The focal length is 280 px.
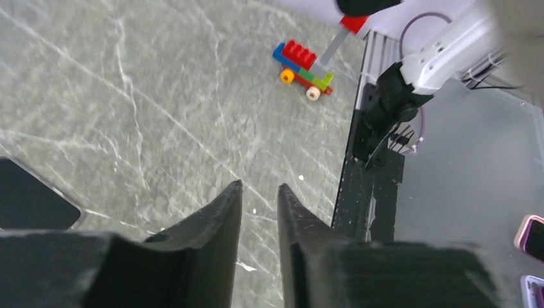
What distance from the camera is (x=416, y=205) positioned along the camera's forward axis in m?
0.534

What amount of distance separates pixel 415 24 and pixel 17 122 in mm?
840

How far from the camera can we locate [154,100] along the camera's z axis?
0.492m

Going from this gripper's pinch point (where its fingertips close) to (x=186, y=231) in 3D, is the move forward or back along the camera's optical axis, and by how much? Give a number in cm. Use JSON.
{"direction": "back", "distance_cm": 6.7}

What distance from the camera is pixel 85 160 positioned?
0.422 metres

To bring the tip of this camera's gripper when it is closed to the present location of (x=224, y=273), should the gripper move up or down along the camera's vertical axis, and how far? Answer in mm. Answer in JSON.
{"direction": "down", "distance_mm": 25}

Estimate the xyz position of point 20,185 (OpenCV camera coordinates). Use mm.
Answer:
(-348, 42, 380)

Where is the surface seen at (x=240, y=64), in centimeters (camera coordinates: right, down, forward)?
(-6.3, -18.9, 57.3)

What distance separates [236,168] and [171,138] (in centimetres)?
12.2

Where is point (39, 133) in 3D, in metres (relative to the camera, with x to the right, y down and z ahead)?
(-0.358, -0.034, 0.422)

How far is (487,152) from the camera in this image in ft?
2.122

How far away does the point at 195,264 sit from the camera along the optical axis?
0.199ft

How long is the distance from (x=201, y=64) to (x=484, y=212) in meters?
0.654

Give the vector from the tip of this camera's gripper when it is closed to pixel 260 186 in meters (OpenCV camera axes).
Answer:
(-0.012, 0.035, 0.326)

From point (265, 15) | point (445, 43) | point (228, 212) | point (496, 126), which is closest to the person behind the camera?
point (228, 212)

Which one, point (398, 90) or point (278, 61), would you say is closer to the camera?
point (398, 90)

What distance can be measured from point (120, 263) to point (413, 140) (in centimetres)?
64.7

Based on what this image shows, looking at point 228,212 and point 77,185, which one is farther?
point 77,185

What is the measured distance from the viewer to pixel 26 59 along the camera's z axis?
0.466 meters

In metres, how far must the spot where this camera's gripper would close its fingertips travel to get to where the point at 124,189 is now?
0.349

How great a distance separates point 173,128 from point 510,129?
0.814 m

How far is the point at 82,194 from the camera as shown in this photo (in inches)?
15.87

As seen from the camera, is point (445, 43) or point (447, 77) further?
point (447, 77)

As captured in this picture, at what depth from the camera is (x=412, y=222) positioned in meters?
0.516

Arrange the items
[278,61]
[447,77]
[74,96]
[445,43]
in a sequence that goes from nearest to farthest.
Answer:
[445,43], [447,77], [74,96], [278,61]

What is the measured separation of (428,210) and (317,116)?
0.934 ft

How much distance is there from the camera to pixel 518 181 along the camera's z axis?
0.632 meters
